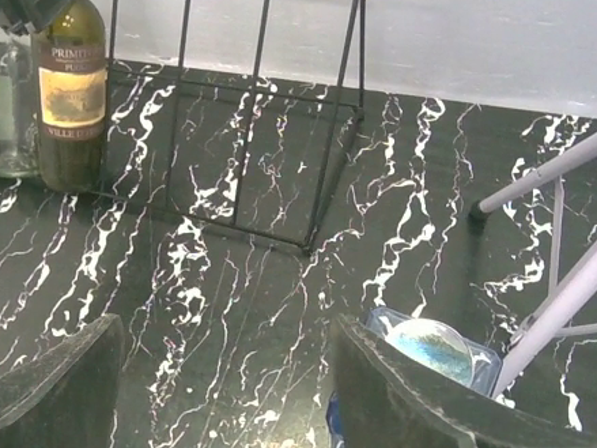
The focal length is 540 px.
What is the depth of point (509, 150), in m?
0.585
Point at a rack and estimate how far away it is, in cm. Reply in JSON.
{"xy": [340, 101], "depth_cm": 65.7}
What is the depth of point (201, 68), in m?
0.726
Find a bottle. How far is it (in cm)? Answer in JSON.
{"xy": [71, 46], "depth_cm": 52.5}
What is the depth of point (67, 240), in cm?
63.1
